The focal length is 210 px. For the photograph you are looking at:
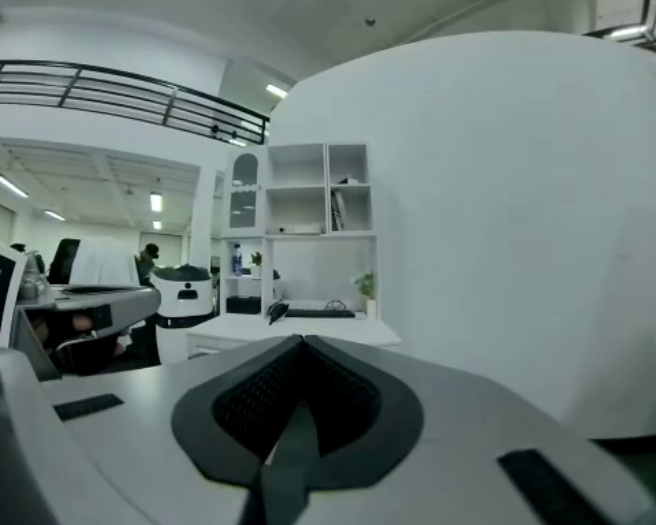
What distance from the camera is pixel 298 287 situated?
6.758ft

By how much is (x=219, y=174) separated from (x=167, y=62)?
2.236 m

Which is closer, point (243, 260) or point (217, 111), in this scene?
point (243, 260)

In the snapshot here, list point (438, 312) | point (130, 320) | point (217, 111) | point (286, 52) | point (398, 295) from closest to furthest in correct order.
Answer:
point (130, 320)
point (438, 312)
point (398, 295)
point (217, 111)
point (286, 52)

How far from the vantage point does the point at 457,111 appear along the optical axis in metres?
1.013

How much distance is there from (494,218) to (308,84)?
2.706 meters

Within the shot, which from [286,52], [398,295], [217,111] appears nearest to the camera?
[398,295]

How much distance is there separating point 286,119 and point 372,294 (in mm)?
2668

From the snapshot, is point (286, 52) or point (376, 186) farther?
point (286, 52)

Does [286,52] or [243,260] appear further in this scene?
[286,52]

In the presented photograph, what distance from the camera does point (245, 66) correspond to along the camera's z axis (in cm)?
275.0

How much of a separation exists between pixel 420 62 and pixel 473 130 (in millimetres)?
785

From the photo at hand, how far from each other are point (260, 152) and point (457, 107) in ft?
4.421

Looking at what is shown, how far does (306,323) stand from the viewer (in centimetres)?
115.6

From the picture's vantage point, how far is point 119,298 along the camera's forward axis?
0.127 meters

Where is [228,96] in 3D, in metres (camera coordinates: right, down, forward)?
(-2.077, -3.521, 3.262)

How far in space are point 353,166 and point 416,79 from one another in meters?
0.870

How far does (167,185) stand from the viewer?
2.913m

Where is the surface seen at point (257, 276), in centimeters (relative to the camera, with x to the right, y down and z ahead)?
(-44.0, 9.7, 126.0)

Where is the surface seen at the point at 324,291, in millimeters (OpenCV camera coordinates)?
(-29, 258, 1816)

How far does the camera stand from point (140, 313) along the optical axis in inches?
5.93

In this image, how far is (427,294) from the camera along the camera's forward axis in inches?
49.13

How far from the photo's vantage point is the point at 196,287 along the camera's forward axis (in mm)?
1511
